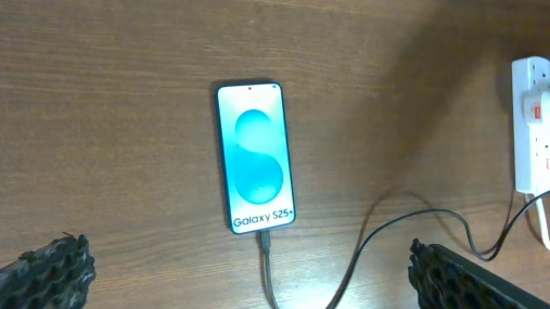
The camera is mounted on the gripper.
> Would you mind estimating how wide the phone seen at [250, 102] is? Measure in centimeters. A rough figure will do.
8
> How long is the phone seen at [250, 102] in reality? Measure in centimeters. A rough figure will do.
16
